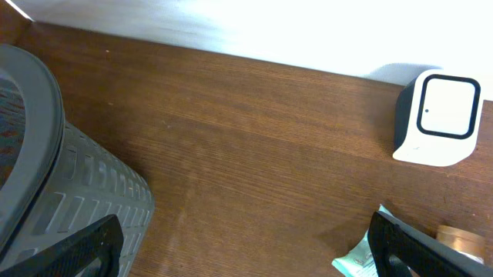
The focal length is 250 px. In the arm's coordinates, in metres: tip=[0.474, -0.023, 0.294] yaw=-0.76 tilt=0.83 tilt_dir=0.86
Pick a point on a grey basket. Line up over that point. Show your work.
Grey basket: pixel (81, 187)
Where the gripper would land: (257, 234)
Offset right in the image ≈ -0.139 m
Offset up in the image ≈ 0.032 m
Image right, in the arm's axes = (cos(yaw), sin(yaw)) = (cos(-0.76), sin(-0.76)) = (0.725, -0.689)
Image up, in the arm's axes = (-sin(yaw), cos(yaw)) = (0.689, 0.725)
Move = offset right × image right + offset up × image up = -0.139 × (0.725, -0.689) + 0.032 × (0.689, 0.725) = (-0.079, 0.119) m
Goal = tip + move = (0.474, -0.023) + (-0.079, 0.119) = (0.395, 0.096) m
Distance to move = √((-0.079)² + 0.119²) = 0.143 m
Lined up before the move (within 0.02 m)? 0.143 ≥ 0.02, so no
